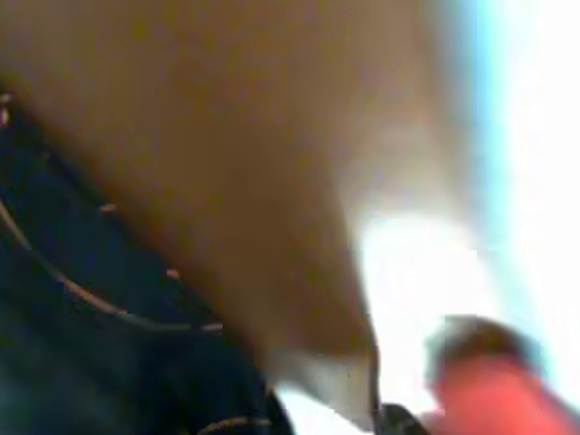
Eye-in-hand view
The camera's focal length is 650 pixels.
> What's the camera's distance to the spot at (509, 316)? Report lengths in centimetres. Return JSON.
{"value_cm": 9.4}
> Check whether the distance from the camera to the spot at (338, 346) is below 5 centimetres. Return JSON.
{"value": false}
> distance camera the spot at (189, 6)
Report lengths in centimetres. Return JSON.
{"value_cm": 7.5}
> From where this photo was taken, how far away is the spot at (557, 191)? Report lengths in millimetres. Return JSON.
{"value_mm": 88}
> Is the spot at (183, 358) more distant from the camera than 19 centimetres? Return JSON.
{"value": false}
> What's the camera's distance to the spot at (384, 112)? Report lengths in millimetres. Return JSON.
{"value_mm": 82}
